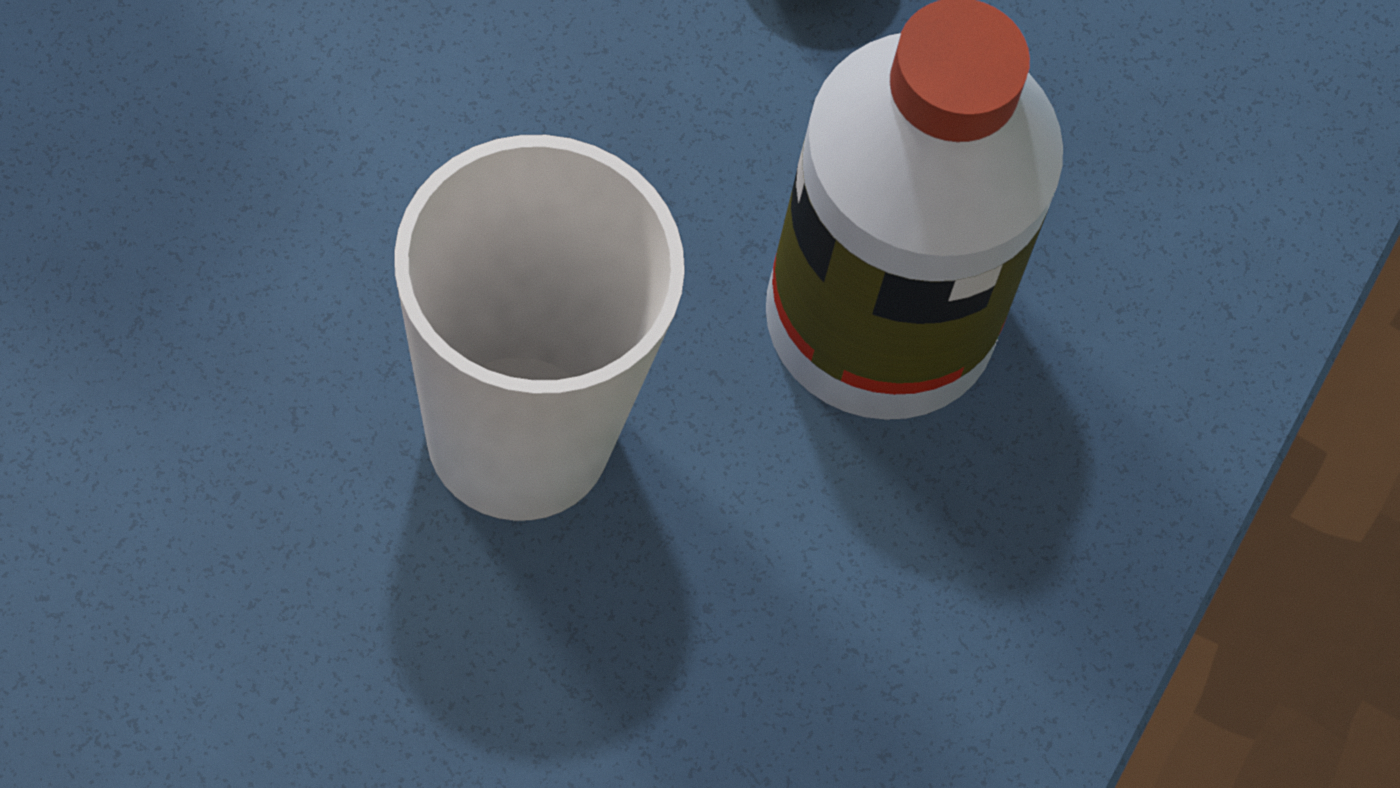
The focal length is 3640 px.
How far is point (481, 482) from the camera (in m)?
0.878
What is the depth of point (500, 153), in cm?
83.6
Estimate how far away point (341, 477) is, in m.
0.901
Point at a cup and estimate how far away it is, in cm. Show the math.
Pixel: (534, 306)
Edges: (409, 349), (679, 298)
Apparent size = √((679 - 409)² + (349 - 298)²) = 275 px
Physical size ≈ 6.2 cm
Distance from the camera = focal length × physical size / apparent size = 3640 × 6.2 / 275 = 82.1 cm
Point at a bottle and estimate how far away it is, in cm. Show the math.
Pixel: (913, 213)
Edges: (796, 176), (1036, 238)
Apparent size = √((1036 - 796)² + (238 - 176)²) = 248 px
Physical size ≈ 5.8 cm
Distance from the camera = focal length × physical size / apparent size = 3640 × 5.8 / 248 = 85.1 cm
